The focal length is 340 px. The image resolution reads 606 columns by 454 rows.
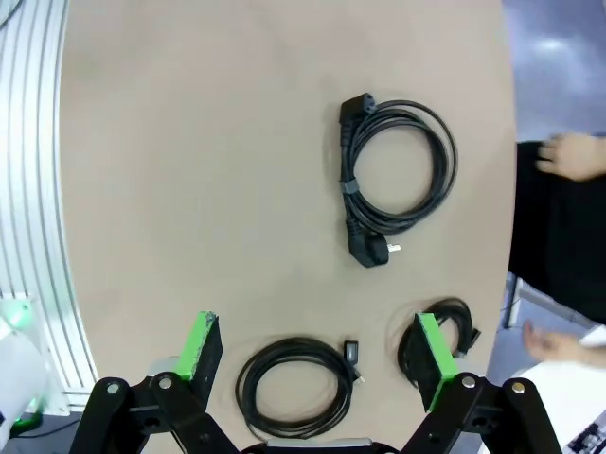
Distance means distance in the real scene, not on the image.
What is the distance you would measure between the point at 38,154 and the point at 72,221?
0.209m

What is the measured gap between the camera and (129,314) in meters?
0.338

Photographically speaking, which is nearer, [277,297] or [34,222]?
[277,297]

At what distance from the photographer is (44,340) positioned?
1.431 feet

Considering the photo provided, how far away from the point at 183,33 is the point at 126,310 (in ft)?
0.998

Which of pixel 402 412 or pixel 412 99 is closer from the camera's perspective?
pixel 412 99

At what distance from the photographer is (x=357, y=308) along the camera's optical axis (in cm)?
41.2

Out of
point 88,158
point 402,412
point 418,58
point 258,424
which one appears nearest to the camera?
point 88,158

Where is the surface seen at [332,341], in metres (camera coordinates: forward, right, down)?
(0.412, 0.036, 0.134)

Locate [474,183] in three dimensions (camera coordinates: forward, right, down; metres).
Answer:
(0.424, 0.234, -0.071)

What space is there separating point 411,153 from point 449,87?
0.110 m

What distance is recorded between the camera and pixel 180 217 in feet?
1.096

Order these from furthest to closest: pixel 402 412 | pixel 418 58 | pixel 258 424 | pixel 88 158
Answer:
pixel 402 412 → pixel 258 424 → pixel 418 58 → pixel 88 158

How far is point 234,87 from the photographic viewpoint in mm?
322

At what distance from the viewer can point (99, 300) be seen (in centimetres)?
32.6

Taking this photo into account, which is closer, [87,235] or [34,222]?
[87,235]

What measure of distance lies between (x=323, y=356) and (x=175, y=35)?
0.403 m

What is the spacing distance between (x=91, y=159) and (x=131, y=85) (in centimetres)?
8.6

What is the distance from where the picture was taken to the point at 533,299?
5.410 ft

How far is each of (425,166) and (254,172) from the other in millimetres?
209

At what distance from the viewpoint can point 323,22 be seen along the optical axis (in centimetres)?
33.0

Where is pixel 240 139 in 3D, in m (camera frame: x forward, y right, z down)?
(0.335, -0.065, -0.097)

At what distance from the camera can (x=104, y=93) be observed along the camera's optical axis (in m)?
0.287
